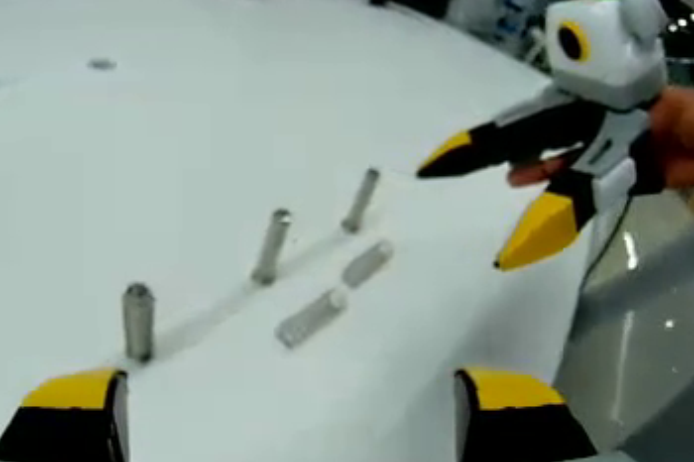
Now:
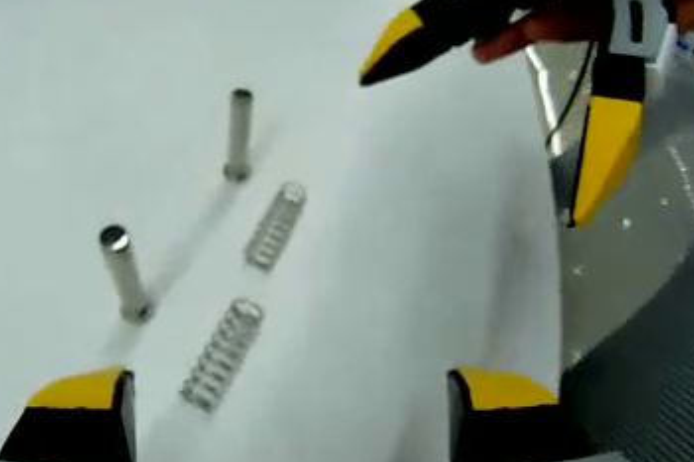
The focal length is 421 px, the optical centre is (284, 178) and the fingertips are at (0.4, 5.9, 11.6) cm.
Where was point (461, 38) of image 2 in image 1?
[497, 160]
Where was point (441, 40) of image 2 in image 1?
[481, 158]
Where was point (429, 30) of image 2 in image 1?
[473, 148]
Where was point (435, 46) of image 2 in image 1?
[476, 161]
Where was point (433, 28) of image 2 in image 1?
[477, 147]
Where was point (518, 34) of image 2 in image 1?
[543, 168]
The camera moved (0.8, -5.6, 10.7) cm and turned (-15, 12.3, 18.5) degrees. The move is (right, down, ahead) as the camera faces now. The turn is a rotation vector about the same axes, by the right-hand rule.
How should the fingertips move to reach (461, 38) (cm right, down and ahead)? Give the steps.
In image 1: (497, 160)
Lens distortion: too large to triangulate
Estimated depth ≈ 20.2 cm
Right of the camera ≈ 9.4 cm
Down from the camera ≈ -7.5 cm
From the fingertips = (right, down, depth) - fingertips = (9.4, -7.5, 20.2) - (0.4, 5.9, 11.6) = (9.0, -13.4, 8.6) cm
Between the fingers? no
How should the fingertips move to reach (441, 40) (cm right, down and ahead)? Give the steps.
In image 1: (481, 158)
Lens distortion: too large to triangulate
Estimated depth ≈ 20.0 cm
Right of the camera ≈ 8.2 cm
Down from the camera ≈ -7.2 cm
From the fingertips = (right, down, depth) - fingertips = (8.2, -7.2, 20.0) - (0.4, 5.9, 11.6) = (7.8, -13.1, 8.4) cm
Between the fingers? no
